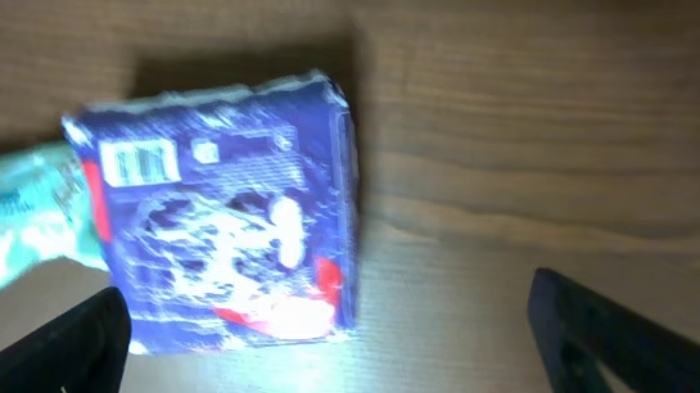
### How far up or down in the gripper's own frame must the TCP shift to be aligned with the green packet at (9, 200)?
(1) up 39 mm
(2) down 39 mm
(2)

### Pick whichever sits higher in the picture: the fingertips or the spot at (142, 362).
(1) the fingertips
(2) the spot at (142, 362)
(1)

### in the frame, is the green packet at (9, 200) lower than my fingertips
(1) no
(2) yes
(1)

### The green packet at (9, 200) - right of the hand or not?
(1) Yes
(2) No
(2)

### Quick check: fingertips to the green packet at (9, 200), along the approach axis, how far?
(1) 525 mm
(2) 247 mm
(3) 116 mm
(3)

